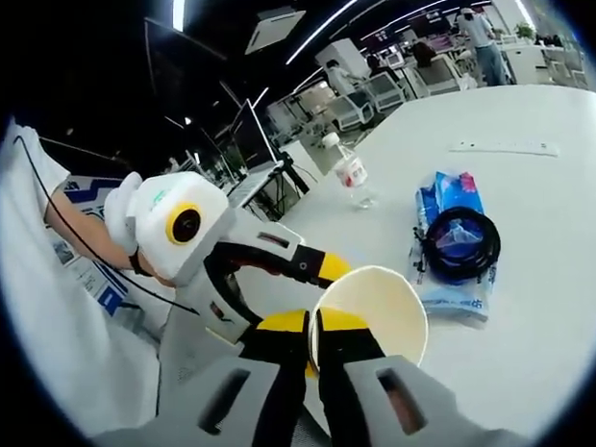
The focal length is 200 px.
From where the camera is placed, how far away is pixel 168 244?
0.102m

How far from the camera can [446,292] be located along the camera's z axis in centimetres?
17.9

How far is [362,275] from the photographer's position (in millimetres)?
109

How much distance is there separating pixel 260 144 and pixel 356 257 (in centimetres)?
49.2

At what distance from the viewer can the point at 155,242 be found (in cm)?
9.4

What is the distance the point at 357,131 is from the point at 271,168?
3409 mm

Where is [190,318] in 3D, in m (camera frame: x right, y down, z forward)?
(-0.193, 0.171, 0.299)

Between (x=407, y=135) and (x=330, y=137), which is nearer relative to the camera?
(x=330, y=137)

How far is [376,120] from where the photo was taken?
2.761m

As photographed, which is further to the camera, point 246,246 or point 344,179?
point 344,179

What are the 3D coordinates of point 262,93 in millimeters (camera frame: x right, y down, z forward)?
(-1067, -3782, 5022)

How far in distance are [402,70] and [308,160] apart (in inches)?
100.03

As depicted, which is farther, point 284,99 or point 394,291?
point 284,99

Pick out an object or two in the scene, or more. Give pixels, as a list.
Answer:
- coiled black cable (459, 243)
- clear water bottle (349, 175)

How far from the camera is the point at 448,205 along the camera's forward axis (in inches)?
9.47

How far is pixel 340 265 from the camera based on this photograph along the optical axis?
14.2 cm

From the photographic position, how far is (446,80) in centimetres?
118.8

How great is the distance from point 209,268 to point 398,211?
13.26 inches
